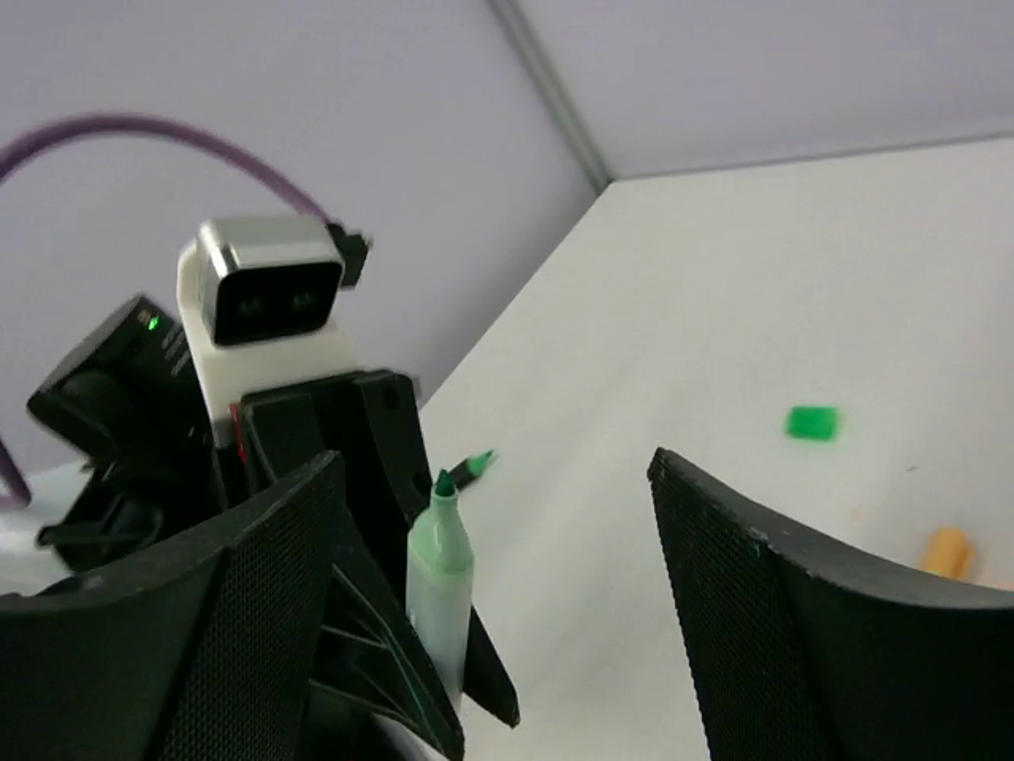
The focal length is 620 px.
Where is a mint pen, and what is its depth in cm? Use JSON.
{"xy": [441, 562], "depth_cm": 16.3}
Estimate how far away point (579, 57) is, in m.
0.824
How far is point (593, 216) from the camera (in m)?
0.885
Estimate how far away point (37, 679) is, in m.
0.053
